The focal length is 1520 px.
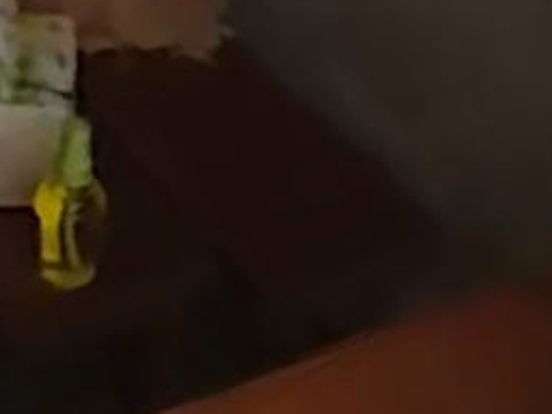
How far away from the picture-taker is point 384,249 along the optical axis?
3.594 ft

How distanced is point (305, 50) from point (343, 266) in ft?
1.318

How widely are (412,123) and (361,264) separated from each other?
1.206 ft

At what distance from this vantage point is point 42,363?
3.650 feet

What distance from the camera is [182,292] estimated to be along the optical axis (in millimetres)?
1094

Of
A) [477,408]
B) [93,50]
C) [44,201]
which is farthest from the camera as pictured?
[93,50]

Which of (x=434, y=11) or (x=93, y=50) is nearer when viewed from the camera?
(x=93, y=50)

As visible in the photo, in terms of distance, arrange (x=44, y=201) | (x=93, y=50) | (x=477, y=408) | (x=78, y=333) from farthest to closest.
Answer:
(x=93, y=50) > (x=78, y=333) > (x=44, y=201) > (x=477, y=408)

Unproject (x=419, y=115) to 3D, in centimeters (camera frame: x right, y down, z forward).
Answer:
(13.3, -8.6, 142.8)

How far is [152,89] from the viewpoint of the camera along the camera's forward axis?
1.241 meters

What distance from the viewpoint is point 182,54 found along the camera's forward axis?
1.254 metres

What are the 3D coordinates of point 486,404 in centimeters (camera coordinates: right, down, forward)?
(8.4, 7.9, 62.5)

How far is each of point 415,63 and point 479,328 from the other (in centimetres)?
80.0

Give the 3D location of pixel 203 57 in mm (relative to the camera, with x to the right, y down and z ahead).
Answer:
(-60, -125, 1261)

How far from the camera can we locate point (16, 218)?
41.44 inches

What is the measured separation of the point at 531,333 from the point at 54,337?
53.6 cm

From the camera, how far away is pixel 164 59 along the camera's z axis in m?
1.249

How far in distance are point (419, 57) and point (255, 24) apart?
156 mm

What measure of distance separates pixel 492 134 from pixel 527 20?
111 millimetres

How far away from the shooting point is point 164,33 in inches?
48.50

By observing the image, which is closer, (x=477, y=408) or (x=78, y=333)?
(x=477, y=408)

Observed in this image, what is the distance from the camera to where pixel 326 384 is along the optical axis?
25.12 inches
